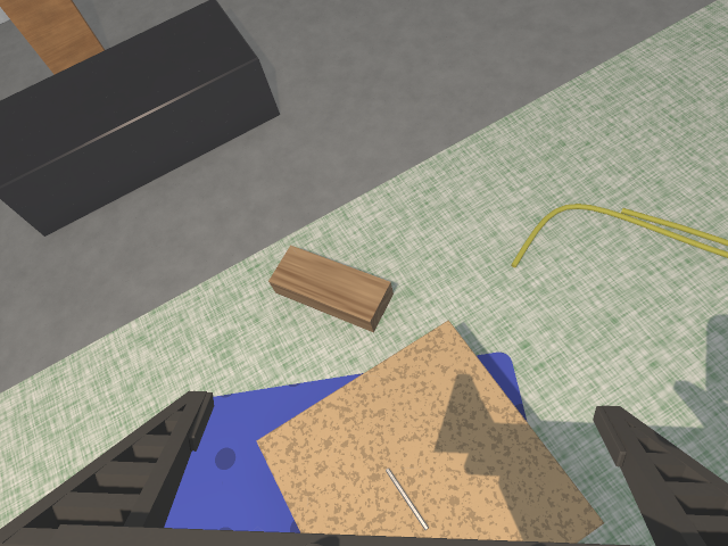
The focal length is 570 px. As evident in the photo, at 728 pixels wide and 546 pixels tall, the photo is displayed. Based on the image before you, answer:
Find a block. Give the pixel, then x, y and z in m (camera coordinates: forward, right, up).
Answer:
(332, 288), at (0.476, -0.026, -0.013)

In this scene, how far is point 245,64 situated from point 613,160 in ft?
3.846

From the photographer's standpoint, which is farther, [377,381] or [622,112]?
[622,112]

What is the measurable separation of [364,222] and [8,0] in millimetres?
1562

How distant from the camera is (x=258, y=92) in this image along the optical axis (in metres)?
1.554

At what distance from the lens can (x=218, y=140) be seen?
160.8 cm

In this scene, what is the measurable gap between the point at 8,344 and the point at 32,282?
0.172m

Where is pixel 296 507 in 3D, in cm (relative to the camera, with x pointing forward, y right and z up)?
(37.2, -4.4, -15.3)

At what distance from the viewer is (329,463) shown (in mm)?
382

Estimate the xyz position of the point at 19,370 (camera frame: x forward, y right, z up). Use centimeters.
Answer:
(137.0, -82.7, -23.4)

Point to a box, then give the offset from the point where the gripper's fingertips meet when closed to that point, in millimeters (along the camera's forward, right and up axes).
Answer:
(429, 453), offset (234, 33, -86)

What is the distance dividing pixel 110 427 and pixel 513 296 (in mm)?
350

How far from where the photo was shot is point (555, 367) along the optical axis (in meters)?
0.438

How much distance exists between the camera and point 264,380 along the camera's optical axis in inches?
18.48

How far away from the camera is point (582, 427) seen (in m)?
0.415

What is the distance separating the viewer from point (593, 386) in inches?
16.83

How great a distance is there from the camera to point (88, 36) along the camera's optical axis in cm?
171.8

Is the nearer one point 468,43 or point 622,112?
point 622,112

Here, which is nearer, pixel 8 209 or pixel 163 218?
pixel 163 218
